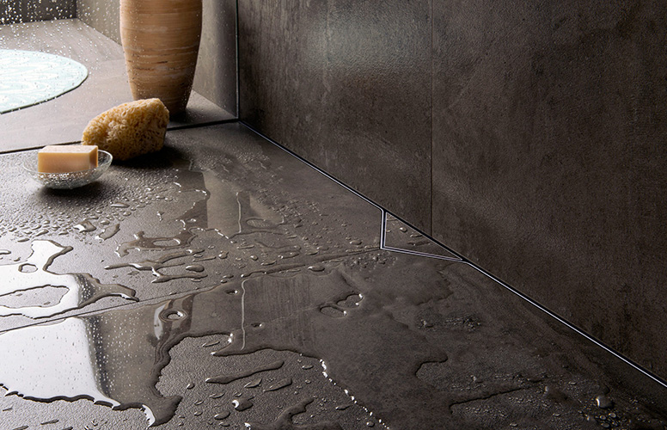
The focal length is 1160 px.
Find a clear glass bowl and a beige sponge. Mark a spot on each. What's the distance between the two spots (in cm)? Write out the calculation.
Clear glass bowl: at (70, 175), depth: about 163.0 cm
Beige sponge: at (129, 129), depth: about 174.2 cm
Gap in the image plane: about 9.7 cm
Depth gap = 174.2 - 163.0 = 11.2 cm
Total distance = sqrt(gap in the image plane^2 + depth gap^2) = sqrt(9.7^2 + 11.2^2) = 14.8 cm
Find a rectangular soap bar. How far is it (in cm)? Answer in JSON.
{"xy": [66, 158], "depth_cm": 163.2}
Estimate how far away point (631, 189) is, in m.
1.221
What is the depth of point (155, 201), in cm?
161.5
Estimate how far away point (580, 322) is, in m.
1.300
